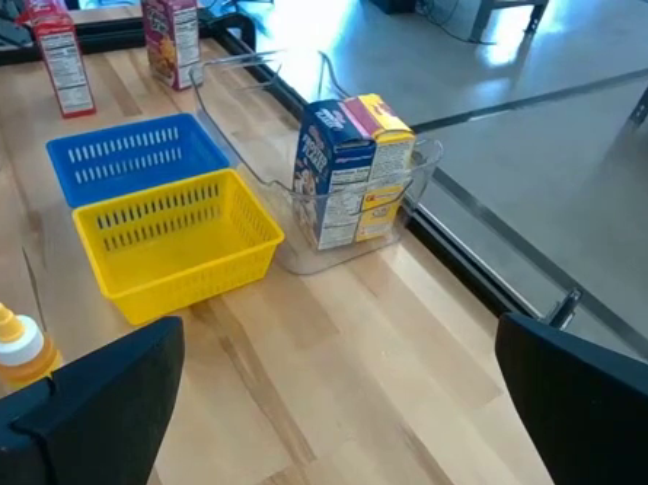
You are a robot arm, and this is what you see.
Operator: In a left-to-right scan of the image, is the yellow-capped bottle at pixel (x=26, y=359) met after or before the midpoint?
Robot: before
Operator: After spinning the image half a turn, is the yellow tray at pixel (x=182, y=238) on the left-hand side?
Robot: no
